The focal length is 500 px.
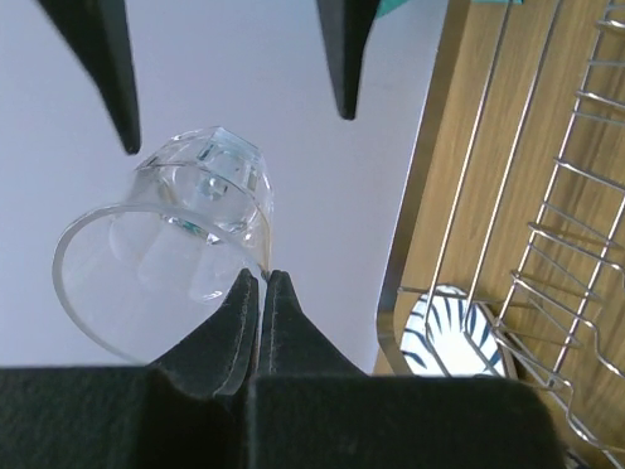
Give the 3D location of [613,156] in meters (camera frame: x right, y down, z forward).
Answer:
(0.184, -0.048, 0.308)

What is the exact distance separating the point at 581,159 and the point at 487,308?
0.142 metres

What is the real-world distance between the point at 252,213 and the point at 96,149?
0.426 meters

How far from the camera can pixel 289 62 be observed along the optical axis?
1.701ft

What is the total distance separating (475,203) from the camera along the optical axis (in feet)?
1.490

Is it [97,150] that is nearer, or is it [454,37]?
[454,37]

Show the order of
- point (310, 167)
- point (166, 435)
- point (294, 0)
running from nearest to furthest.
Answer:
point (166, 435) → point (294, 0) → point (310, 167)

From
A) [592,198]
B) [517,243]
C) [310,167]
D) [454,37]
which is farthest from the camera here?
[310,167]

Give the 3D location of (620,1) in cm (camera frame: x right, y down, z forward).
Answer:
(19.2, -14.5, 30.9)

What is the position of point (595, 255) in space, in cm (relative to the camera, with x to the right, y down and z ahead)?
(17.5, 1.3, 31.2)

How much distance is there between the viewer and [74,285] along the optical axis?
150 mm

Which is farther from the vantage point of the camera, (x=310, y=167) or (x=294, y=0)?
(x=310, y=167)

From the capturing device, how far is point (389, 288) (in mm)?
353

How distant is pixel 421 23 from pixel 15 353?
60.8 centimetres

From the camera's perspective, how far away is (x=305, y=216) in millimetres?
585

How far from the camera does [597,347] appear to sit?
307mm

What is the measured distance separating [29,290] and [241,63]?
0.355 metres

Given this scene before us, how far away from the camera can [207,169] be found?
0.157m

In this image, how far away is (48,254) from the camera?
544mm

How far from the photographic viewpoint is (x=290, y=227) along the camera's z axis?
0.588 meters

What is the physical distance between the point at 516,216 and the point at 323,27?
25.9cm

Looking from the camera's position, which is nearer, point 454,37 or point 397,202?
point 454,37

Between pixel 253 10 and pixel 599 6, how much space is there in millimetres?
310
